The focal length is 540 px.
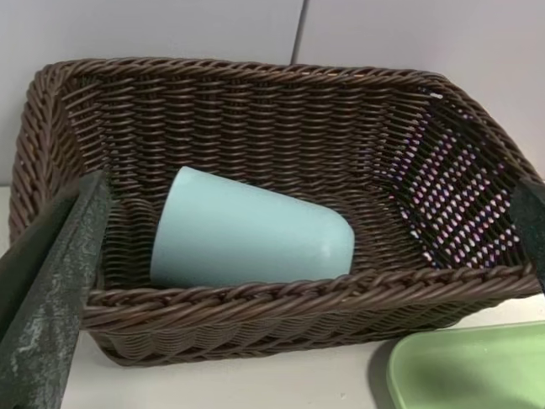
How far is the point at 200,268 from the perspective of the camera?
28.5 centimetres

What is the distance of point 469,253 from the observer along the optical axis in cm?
36.5

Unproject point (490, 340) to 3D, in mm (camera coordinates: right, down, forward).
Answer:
(143, 89, 355)

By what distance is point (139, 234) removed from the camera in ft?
1.222

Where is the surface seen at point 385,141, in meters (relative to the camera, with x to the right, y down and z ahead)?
(0.088, -0.049, 0.427)

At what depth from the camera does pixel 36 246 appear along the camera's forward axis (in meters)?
0.094

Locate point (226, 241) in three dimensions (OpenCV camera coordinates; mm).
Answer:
(-24, 20, 283)

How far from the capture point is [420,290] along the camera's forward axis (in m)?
0.251

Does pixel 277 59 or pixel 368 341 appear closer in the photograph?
pixel 368 341

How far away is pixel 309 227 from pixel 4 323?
22.3 centimetres

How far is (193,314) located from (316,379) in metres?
0.126

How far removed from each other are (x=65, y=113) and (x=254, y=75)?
0.123m

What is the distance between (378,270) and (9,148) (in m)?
0.271

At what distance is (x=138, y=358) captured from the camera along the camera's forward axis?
28.9 cm

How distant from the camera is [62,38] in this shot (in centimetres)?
33.2

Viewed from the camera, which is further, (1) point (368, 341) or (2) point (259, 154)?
(2) point (259, 154)

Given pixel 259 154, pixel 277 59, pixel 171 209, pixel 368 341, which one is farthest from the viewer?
pixel 259 154

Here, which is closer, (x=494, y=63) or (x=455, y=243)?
(x=455, y=243)

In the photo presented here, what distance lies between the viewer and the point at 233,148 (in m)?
0.394

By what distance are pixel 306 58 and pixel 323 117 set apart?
4.5 cm

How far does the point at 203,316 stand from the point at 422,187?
0.801 ft

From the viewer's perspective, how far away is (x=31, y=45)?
1.087 ft

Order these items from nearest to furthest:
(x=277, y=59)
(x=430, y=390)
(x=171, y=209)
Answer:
1. (x=171, y=209)
2. (x=430, y=390)
3. (x=277, y=59)
